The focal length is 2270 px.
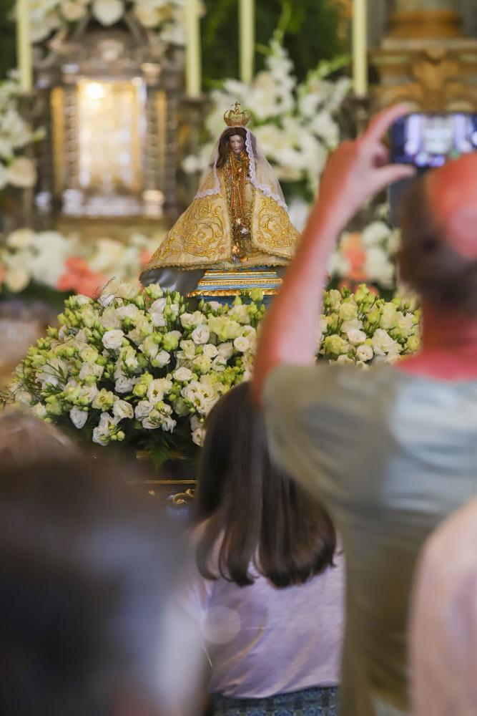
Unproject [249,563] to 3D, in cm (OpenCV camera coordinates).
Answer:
(2, 35, 392)

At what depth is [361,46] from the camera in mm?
12447

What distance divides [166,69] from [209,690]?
8.77 metres

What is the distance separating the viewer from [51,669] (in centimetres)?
184

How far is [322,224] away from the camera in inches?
103

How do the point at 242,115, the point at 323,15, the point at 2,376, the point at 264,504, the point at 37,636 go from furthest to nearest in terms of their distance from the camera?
the point at 323,15
the point at 2,376
the point at 242,115
the point at 264,504
the point at 37,636

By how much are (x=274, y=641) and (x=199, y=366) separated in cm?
132

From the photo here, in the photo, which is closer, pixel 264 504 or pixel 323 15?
pixel 264 504

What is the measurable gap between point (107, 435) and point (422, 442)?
2.84 metres

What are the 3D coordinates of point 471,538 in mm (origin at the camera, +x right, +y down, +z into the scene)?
(216, 167, 2105)

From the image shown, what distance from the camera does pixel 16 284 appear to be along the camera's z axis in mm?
11852

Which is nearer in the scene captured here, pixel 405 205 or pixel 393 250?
pixel 405 205

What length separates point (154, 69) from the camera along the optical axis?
12.6m

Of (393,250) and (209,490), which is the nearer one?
(209,490)

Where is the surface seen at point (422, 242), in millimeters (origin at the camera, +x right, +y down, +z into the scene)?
(205, -129, 2533)

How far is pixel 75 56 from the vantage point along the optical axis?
12.6 m

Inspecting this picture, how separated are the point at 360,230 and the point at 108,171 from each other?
1.46 meters

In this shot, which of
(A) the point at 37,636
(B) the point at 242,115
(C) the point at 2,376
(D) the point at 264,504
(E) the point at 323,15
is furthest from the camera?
(E) the point at 323,15

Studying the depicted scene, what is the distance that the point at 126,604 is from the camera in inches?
72.5

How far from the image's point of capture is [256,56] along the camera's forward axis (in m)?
13.1

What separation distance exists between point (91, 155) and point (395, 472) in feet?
34.2

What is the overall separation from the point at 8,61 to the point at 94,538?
450 inches

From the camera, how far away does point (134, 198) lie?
12719 millimetres
